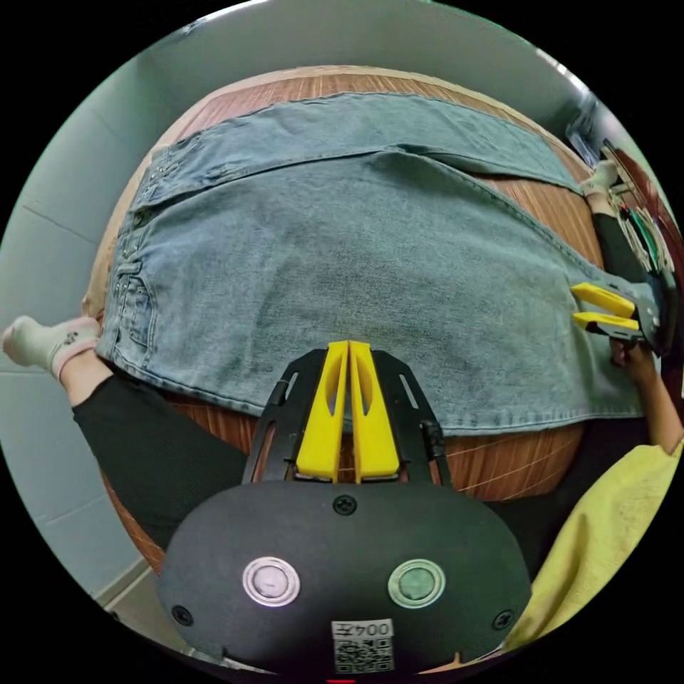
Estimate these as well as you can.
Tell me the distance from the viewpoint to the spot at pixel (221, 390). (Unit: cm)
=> around 17.8 centimeters
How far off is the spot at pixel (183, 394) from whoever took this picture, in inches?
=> around 7.5 inches
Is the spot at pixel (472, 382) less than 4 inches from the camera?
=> nope
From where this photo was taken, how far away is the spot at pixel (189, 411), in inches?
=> around 7.6 inches
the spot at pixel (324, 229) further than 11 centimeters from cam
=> yep
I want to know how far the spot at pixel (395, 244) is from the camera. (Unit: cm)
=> around 17.5 centimeters
